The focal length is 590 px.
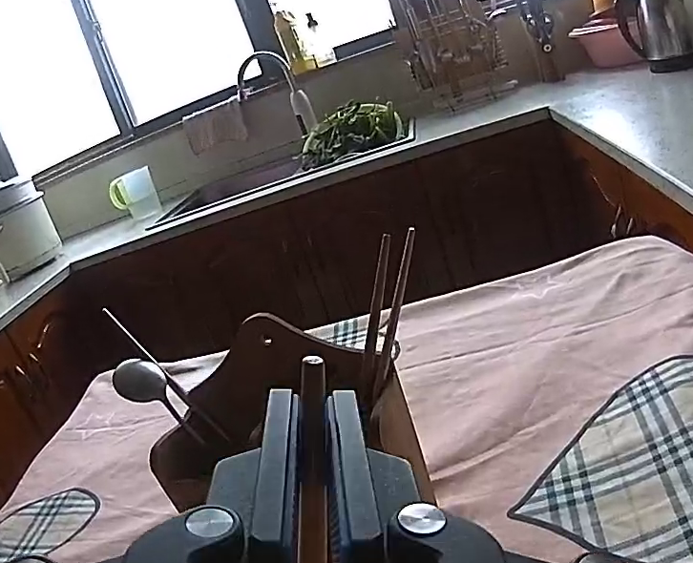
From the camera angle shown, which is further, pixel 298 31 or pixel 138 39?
pixel 138 39

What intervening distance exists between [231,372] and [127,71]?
2.168 m

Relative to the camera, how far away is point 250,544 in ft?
0.257

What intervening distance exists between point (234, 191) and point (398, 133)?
1.791 ft

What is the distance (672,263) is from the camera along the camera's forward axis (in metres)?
0.564

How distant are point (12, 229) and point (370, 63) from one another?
4.252ft

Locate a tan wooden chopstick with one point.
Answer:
(312,465)

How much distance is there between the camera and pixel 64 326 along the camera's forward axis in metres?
1.562

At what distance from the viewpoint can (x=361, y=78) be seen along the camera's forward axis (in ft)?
6.144

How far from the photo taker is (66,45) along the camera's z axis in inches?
83.71

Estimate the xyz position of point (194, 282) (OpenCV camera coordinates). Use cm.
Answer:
(-42.5, 0.6, 161.3)

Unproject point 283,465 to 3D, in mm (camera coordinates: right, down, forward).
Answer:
(-10, 31, 96)

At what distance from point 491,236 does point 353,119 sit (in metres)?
0.523

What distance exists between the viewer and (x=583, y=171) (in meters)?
1.187

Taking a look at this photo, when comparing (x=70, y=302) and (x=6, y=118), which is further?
(x=6, y=118)

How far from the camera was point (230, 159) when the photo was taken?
6.606 feet

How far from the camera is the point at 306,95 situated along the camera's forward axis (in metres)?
1.898

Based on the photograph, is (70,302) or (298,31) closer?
(70,302)
